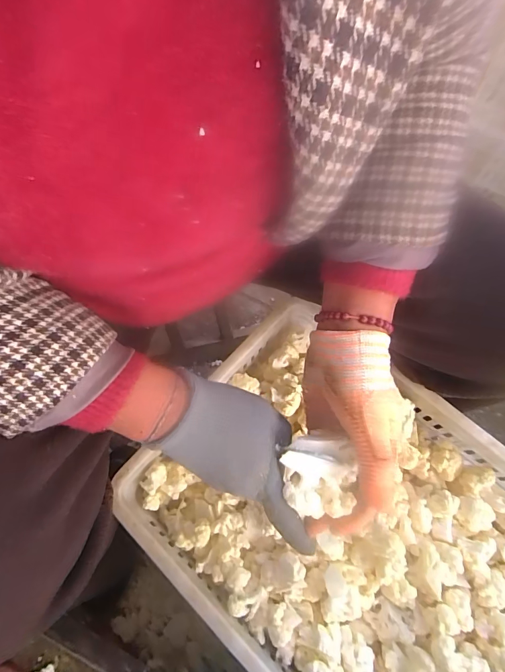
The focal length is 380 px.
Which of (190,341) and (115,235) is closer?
(115,235)

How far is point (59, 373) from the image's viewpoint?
25.0 cm

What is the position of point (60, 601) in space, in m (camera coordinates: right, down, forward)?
(-0.137, 0.190, 0.274)

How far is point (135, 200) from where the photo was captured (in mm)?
160

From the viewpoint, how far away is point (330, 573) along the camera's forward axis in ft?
1.38

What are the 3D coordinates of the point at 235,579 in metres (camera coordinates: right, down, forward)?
(-0.020, 0.281, 0.442)

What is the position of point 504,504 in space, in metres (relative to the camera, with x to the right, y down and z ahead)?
(0.318, 0.212, 0.482)

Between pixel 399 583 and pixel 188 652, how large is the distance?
370 mm

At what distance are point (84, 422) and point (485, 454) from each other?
0.48 meters

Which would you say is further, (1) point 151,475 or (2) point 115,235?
(1) point 151,475

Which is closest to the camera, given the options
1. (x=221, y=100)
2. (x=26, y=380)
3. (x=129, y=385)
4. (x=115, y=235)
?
(x=221, y=100)

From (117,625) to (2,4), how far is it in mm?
790

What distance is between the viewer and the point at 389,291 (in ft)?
0.97

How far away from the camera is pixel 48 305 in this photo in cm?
26.4

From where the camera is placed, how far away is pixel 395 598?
0.45 metres

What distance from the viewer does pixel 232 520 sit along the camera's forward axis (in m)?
0.48

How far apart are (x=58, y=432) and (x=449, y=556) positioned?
0.44m

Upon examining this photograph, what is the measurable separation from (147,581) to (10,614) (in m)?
0.50

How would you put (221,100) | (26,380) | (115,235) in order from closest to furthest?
1. (221,100)
2. (115,235)
3. (26,380)

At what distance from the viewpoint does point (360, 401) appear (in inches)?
11.06

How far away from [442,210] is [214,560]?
0.45m

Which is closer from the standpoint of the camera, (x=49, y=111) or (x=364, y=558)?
(x=49, y=111)

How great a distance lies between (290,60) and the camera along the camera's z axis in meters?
0.13
